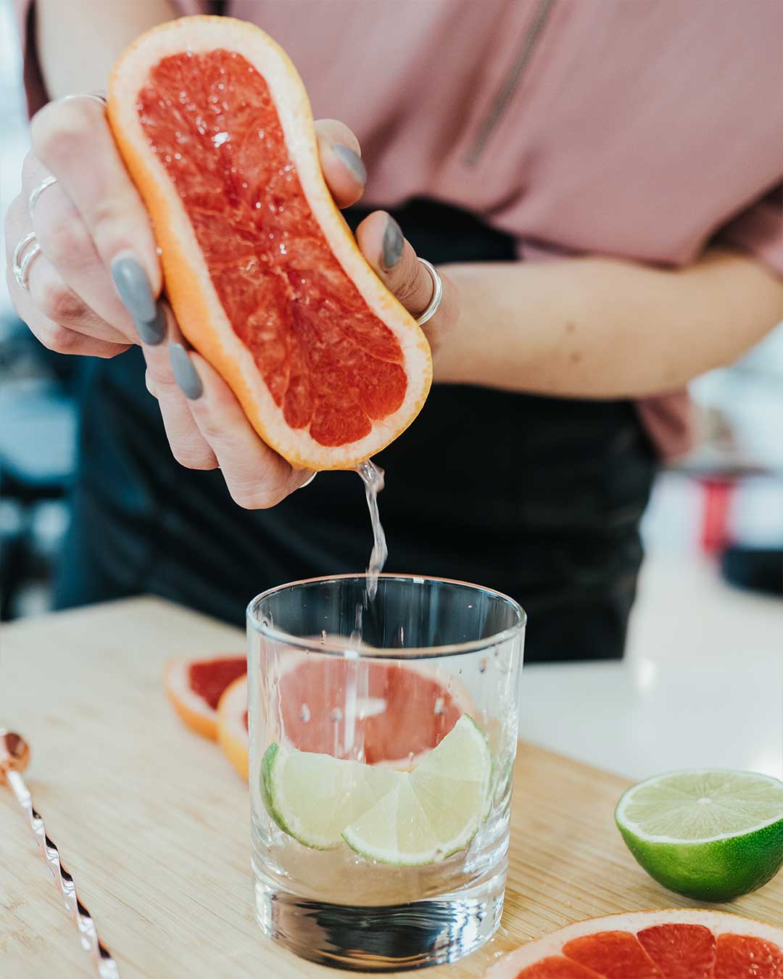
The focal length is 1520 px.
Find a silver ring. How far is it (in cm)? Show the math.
Pixel: (435, 293)
Endpoints: (425, 322), (433, 265)
Size in pixels = √((433 - 425)² + (322 - 265)²) = 58 px
Physical size ≈ 1.8 cm
Distance = focal length × physical size / size in pixels = 1520 × 1.8 / 58 = 47.2 cm
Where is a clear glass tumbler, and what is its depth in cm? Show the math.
Pixel: (383, 766)
Endpoints: (374, 968), (388, 575)
Size in pixels = √((388 - 374)² + (968 - 575)²) = 393 px
Physical size ≈ 11.1 cm
Distance = focal length × physical size / size in pixels = 1520 × 11.1 / 393 = 42.9 cm
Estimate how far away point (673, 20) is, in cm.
61.3
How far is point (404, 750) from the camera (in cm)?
46.2
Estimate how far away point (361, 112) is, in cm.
62.7
